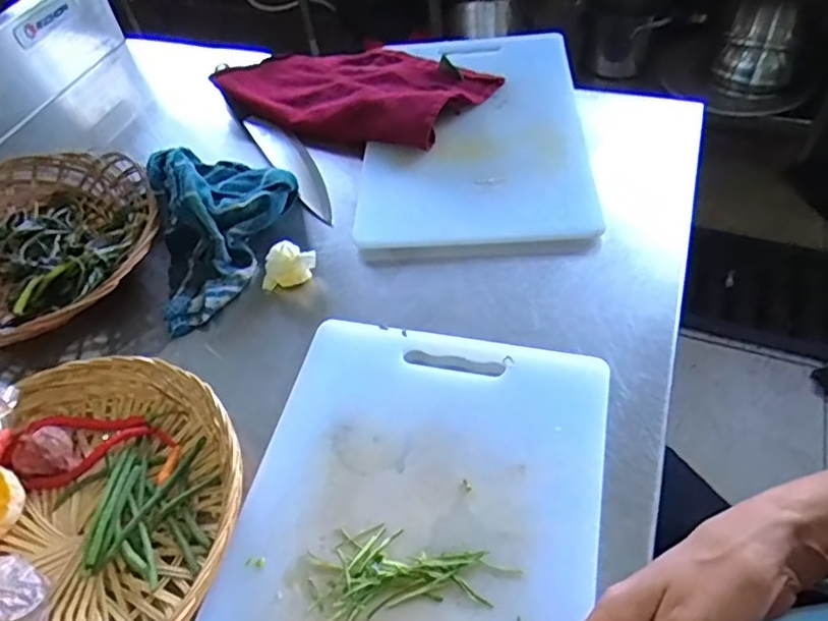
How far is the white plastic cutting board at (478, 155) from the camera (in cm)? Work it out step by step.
Edges: (353, 222), (604, 222)
Actual span ~ 26.4 cm
Span in pixels = 604 - 353 = 251 px
Focal length ~ 600 px
Depth = focal length * actual span / span in pixels = 600 * 26.4 / 251 = 63.1 cm
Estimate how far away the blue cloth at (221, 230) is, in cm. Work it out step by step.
Edges: (183, 147), (183, 335)
Actual span ~ 16.8 cm
Span in pixels = 335 - 147 = 188 px
Depth = focal length * actual span / span in pixels = 600 * 16.8 / 188 = 53.6 cm
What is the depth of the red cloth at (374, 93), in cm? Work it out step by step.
Edges: (209, 78), (489, 97)
Actual span ~ 31.2 cm
Span in pixels = sqrt((489 - 209)**2 + (97 - 78)**2) = 281 px
Depth = focal length * actual span / span in pixels = 600 * 31.2 / 281 = 66.6 cm
